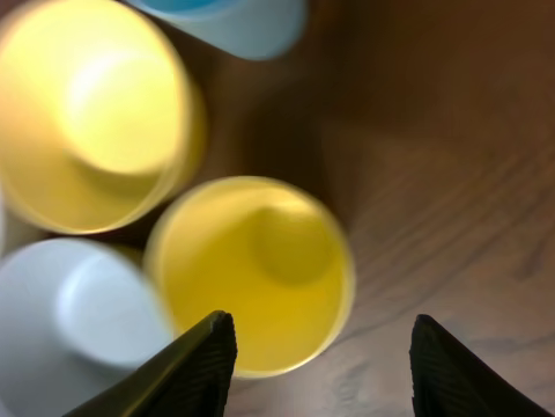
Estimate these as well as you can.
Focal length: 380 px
Which horizontal and vertical shift centers the end effector on the yellow bowl near (86, 114)? In cm, please.
left 14.9, then up 2.6
How far must you still advance to be level with the yellow bowl near (86, 114)? In cm, please. Just the number.
16.7
